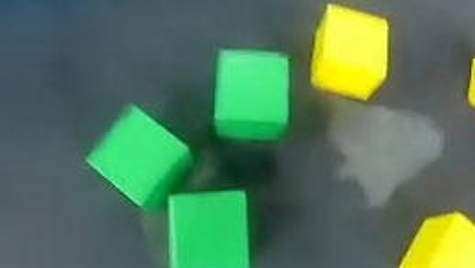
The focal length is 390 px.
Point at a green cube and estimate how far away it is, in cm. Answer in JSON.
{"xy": [142, 158], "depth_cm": 14.7}
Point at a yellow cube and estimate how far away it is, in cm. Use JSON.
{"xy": [349, 67], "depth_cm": 15.6}
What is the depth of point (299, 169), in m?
0.17
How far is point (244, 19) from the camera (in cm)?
18.3
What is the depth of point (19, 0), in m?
0.19
